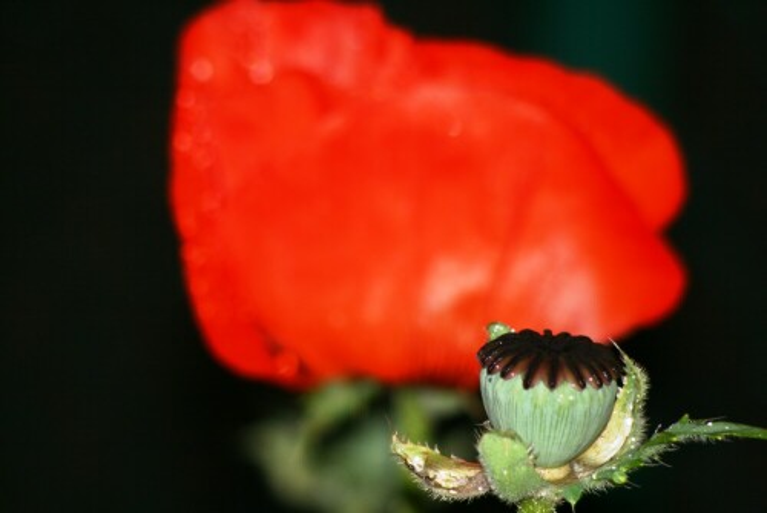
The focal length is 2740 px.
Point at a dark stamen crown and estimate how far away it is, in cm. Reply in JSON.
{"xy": [551, 360], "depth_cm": 43.1}
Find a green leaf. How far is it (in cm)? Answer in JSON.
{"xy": [510, 467], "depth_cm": 42.9}
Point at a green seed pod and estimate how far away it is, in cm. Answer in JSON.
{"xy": [549, 390], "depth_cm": 42.6}
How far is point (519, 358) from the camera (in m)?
0.43
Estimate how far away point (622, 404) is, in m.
0.45
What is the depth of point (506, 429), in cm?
42.9
